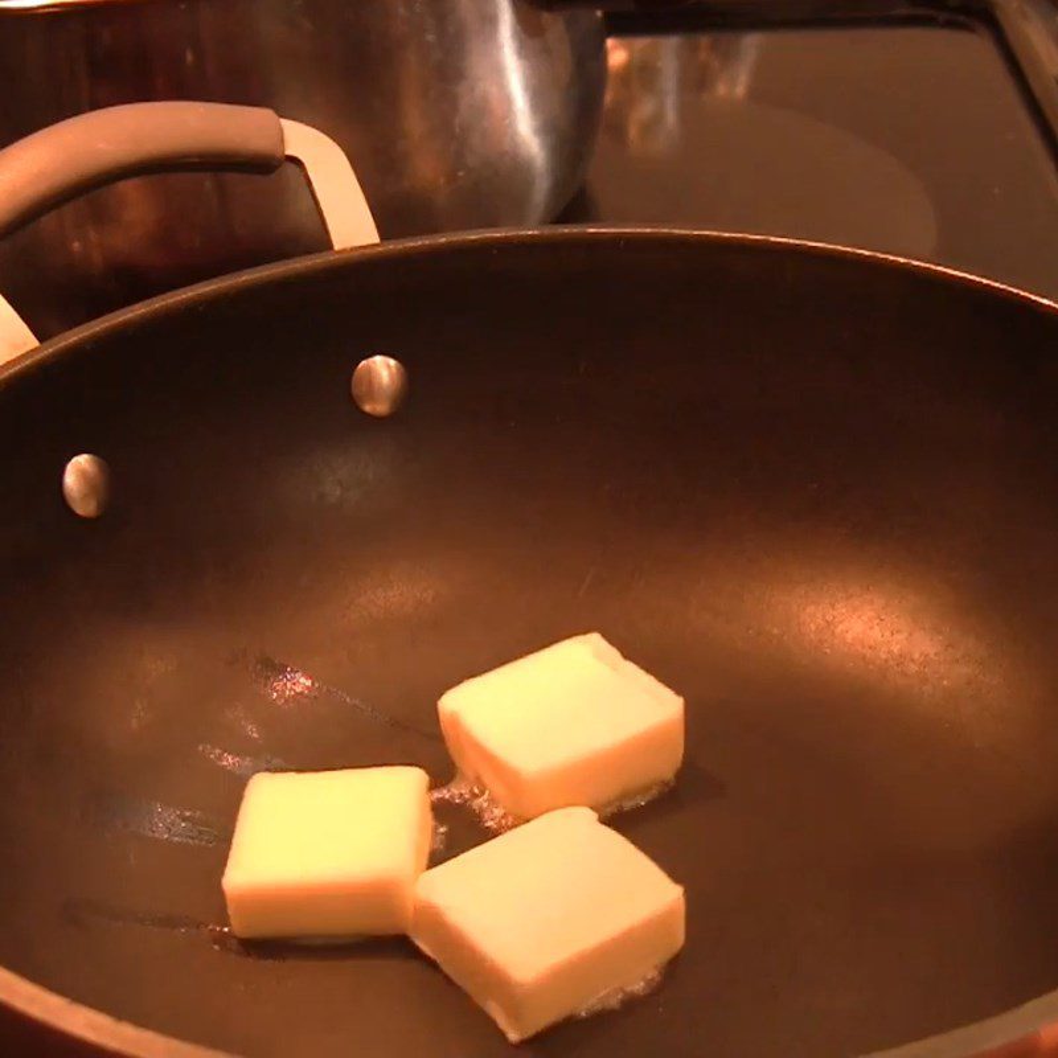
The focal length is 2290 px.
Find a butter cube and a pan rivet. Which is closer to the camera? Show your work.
Butter cube: pixel (549, 919), depth ≈ 37.8 cm
Pan rivet: pixel (86, 486), depth ≈ 42.6 cm
Compare the depths: 37.8 < 42.6
Answer: butter cube
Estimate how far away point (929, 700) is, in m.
0.434
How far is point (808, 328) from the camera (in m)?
0.445
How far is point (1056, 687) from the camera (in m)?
0.423
